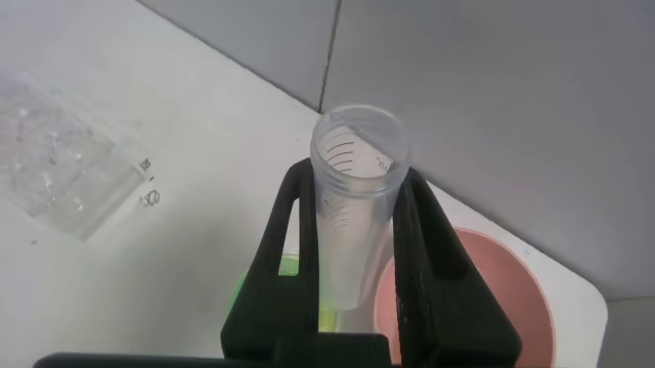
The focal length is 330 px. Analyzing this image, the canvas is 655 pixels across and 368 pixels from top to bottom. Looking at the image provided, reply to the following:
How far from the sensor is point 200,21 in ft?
1.321

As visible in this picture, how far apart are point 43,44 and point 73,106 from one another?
0.370ft

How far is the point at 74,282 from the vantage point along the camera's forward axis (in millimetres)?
304

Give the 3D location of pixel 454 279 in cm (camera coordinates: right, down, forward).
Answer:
(3.1, 2.2, 7.9)

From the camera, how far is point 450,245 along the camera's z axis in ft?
0.282

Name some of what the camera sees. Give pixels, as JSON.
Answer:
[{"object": "emptied clear test tube", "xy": [352, 204]}]

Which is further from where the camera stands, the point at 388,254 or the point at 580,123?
the point at 388,254

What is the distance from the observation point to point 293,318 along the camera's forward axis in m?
0.070

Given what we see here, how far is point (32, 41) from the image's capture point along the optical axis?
40.6 cm

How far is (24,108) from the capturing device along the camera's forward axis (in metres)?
0.359

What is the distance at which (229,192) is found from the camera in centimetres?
35.5

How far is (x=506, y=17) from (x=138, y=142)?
360mm

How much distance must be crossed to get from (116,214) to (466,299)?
353 mm

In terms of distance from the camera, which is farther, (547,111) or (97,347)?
(97,347)

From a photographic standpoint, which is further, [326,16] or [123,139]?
[123,139]

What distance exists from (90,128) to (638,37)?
46.2 cm

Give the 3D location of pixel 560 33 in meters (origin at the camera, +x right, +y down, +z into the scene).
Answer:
(0.142, -0.093, 0.198)

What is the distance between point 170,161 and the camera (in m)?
0.361
